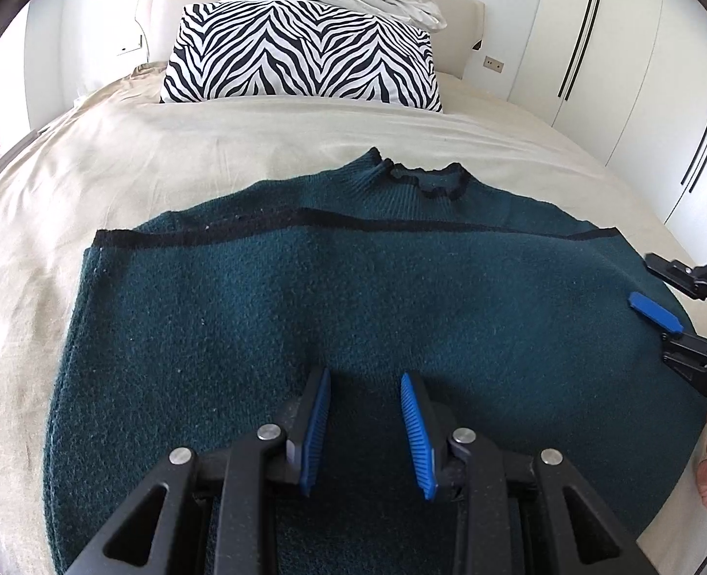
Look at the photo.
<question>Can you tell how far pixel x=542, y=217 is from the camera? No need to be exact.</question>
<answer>24 centimeters.</answer>
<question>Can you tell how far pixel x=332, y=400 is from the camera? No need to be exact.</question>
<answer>11 centimeters.</answer>
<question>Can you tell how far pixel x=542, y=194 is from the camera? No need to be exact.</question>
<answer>31 centimeters.</answer>
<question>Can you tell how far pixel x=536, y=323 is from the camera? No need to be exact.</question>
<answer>14 centimeters.</answer>
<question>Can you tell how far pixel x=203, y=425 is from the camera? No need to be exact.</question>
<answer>9 centimeters.</answer>
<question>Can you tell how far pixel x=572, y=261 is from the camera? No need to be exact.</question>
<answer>18 centimeters.</answer>
